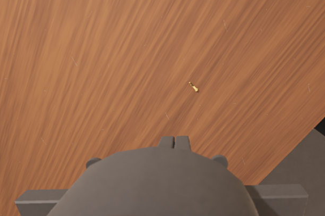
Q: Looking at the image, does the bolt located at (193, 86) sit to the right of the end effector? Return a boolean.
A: True
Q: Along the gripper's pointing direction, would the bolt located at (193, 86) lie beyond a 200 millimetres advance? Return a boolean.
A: True
